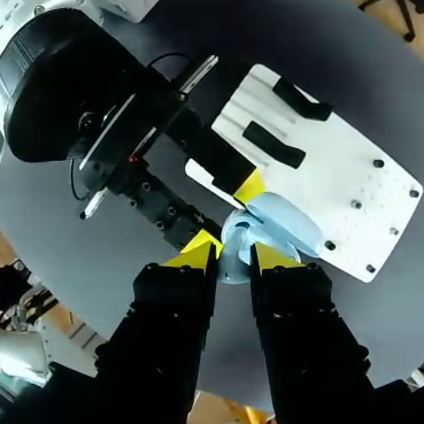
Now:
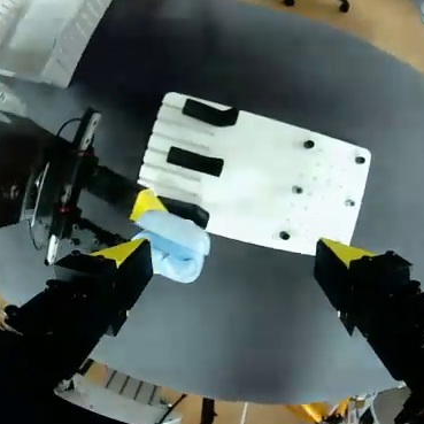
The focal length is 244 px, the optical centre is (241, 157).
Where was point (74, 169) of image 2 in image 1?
[173, 114]
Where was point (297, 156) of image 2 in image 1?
[364, 172]
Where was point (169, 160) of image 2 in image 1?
[245, 135]
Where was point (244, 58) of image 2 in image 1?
[339, 57]
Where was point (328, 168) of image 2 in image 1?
[386, 192]
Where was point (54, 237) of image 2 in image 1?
[106, 190]
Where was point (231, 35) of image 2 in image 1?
[331, 29]
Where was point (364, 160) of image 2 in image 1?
[418, 195]
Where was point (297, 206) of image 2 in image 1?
[349, 220]
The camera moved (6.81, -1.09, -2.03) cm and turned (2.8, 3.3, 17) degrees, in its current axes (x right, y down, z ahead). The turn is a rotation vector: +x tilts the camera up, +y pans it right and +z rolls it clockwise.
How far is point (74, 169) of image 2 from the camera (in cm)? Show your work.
Match in image 1: (173, 114)
Lens distortion: too large to triangulate
Depth by eye ≈ 14.1 cm
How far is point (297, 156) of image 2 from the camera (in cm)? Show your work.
Match in image 1: (364, 172)
Lens distortion: too large to triangulate
Depth by eye ≈ 30.8 cm
